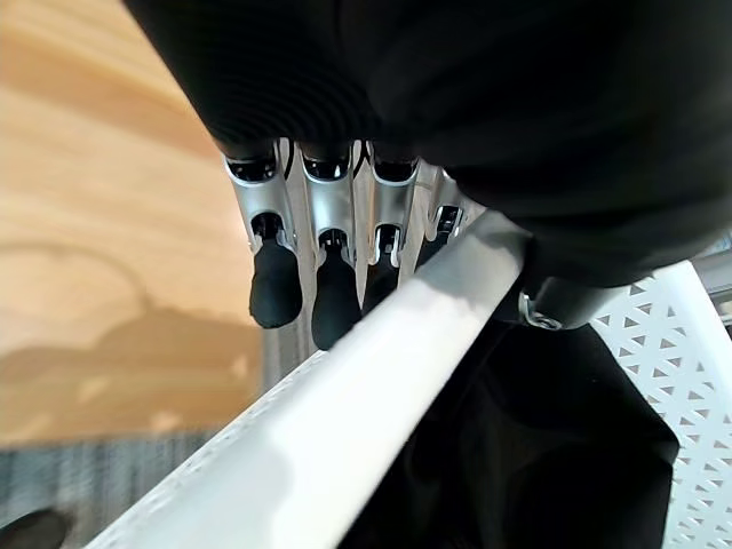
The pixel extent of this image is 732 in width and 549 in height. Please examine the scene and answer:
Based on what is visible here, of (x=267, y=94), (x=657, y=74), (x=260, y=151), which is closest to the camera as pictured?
(x=657, y=74)

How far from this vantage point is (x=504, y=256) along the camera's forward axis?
80 mm

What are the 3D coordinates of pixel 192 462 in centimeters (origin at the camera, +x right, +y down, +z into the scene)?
(-8.0, 7.4, 15.8)

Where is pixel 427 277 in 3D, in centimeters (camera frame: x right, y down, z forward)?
(1.1, -0.4, 7.4)

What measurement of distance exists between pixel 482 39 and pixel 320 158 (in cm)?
7.1

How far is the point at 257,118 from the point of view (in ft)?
0.231

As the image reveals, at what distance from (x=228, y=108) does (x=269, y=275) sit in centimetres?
5.5

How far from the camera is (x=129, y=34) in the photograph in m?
0.279

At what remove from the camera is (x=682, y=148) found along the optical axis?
0.149ft

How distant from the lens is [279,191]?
0.384 ft

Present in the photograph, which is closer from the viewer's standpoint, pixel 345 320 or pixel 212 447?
pixel 345 320

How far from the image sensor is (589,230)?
0.060 m

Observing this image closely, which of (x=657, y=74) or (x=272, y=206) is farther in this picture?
(x=272, y=206)

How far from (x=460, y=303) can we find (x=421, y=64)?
0.041 meters

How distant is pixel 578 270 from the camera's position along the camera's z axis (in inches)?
2.87

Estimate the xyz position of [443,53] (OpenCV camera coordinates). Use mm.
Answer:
(9, -31, 46)

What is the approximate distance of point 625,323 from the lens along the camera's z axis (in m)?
0.158

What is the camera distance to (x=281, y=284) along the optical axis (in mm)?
113

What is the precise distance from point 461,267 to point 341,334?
0.040 meters

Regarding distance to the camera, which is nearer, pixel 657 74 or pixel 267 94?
pixel 657 74

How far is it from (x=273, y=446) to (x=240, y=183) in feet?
0.280

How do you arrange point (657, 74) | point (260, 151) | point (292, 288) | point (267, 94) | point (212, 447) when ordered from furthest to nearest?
point (212, 447) > point (292, 288) > point (260, 151) > point (267, 94) > point (657, 74)

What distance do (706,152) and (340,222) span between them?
0.101 metres
